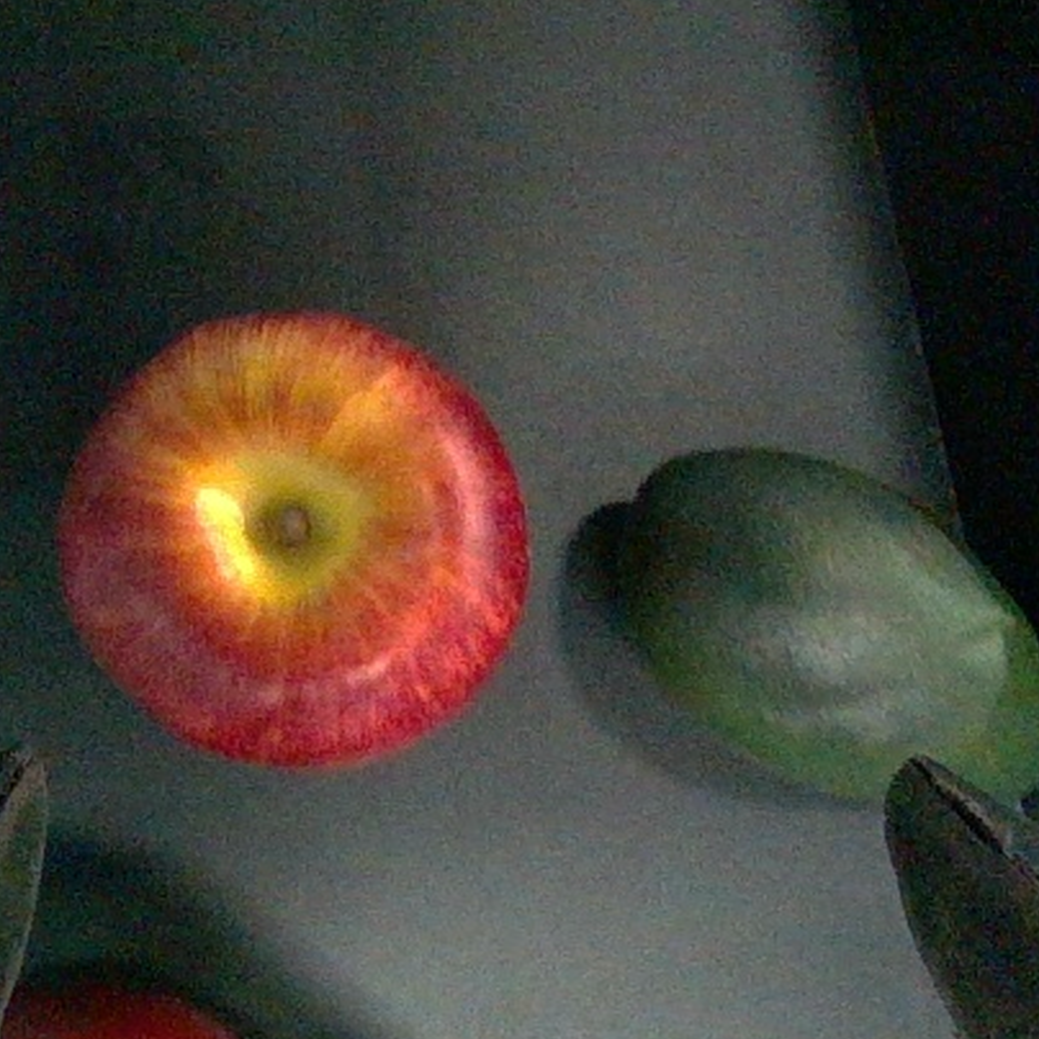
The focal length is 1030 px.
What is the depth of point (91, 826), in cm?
21.4
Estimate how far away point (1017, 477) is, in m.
0.206
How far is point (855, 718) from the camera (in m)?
0.180
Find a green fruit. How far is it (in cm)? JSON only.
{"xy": [831, 618], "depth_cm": 17.9}
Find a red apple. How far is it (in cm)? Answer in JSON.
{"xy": [294, 536], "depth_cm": 15.7}
